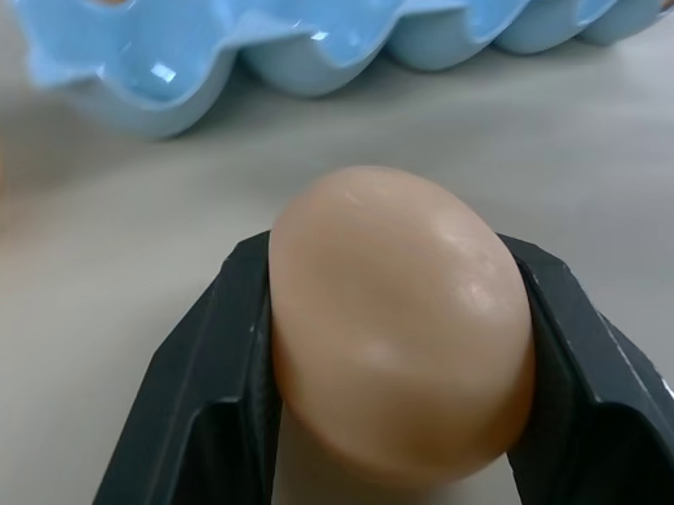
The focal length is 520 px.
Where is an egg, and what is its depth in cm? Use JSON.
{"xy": [402, 317], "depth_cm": 6.6}
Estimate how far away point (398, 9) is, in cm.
14.5
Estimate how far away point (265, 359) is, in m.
0.067
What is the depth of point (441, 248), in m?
0.071
